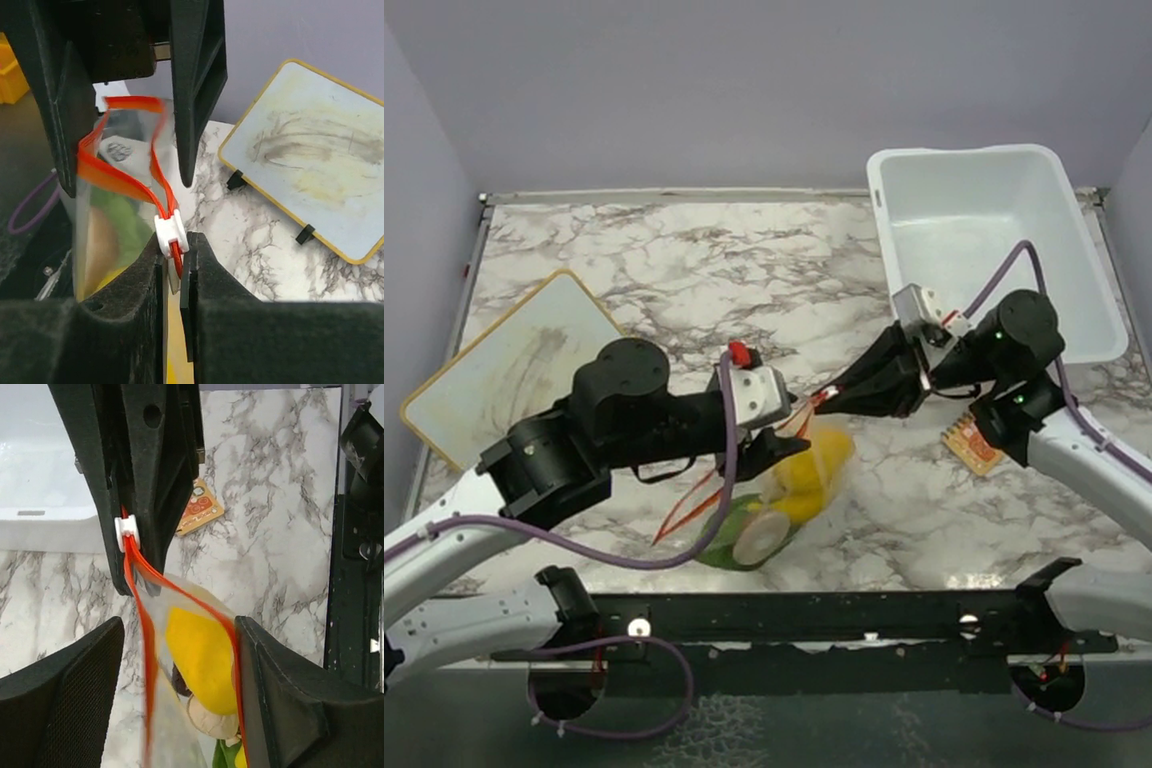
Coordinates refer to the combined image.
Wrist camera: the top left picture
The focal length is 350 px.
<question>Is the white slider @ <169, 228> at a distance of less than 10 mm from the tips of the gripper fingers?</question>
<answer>No</answer>
